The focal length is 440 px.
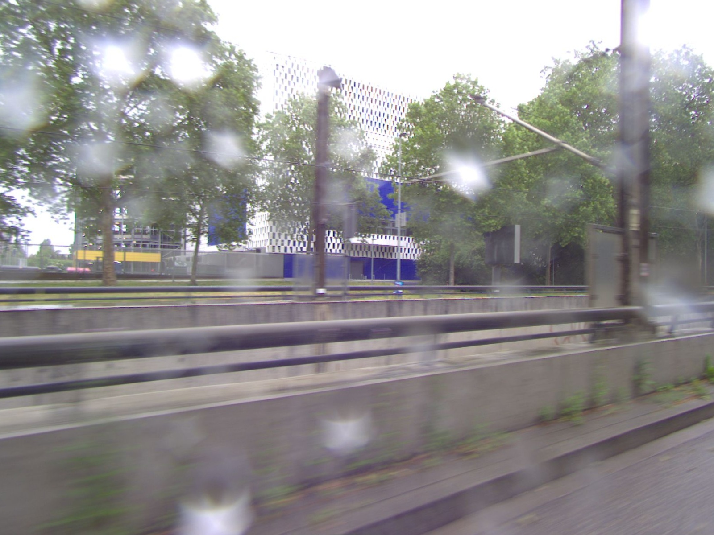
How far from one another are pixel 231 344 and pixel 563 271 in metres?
58.5

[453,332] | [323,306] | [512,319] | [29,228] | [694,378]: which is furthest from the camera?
[29,228]

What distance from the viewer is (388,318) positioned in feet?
42.6

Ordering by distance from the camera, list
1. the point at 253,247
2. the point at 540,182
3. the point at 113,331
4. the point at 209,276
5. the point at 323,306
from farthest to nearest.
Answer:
the point at 253,247, the point at 209,276, the point at 540,182, the point at 323,306, the point at 113,331

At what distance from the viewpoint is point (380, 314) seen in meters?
12.9

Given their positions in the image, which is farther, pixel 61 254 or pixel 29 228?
pixel 61 254

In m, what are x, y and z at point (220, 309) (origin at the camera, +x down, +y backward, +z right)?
(0.93, -10.19, -3.20)

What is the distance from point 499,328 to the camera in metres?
15.9

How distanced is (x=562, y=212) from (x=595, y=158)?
3458 cm

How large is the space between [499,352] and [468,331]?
6.22ft

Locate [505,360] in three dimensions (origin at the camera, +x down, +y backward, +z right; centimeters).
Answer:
(323, -1597, 533)

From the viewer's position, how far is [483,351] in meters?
15.4

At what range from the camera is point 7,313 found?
7.93 metres

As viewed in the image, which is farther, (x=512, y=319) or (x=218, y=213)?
(x=218, y=213)

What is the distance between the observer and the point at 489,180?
1234 inches

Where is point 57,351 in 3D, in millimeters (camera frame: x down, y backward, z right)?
(1565, -8361, -5836)

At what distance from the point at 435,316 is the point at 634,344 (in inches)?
355

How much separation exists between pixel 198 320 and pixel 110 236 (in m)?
22.3

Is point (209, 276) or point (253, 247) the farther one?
point (253, 247)

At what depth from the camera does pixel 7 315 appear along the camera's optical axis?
7928mm

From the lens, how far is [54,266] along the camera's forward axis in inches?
1593

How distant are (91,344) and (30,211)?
32.2m

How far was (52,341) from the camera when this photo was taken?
8.31 metres
